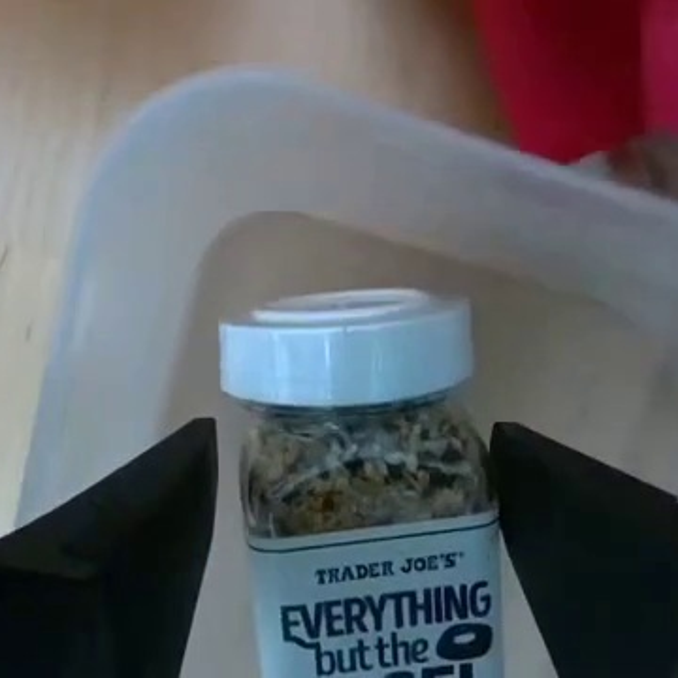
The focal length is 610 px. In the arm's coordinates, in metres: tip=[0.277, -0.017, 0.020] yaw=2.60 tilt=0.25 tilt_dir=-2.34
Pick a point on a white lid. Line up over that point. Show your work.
White lid: at (345, 343)
Where the gripper would land: (340, 451)
Gap right in the picture ≈ -0.003 m
Gap up in the picture ≈ 0.022 m
Picture right, in the arm's axes = (cos(yaw), sin(yaw)) = (cos(2.60), sin(2.60)) = (-0.857, 0.516)
Picture up, in the arm's axes = (-sin(yaw), cos(yaw)) = (-0.516, -0.857)
Move = gap right × picture right + gap up × picture up = -0.003 × (-0.857, 0.516) + 0.022 × (-0.516, -0.857) = (-0.009, -0.020) m
New position = tip + move = (0.277, -0.017) + (-0.009, -0.020) = (0.268, -0.037) m
Length of the move = √((-0.009)² + (-0.020)²) = 0.022 m
Lined up to begin with (within 0.02 m)? 0.022 ≥ 0.02, so no
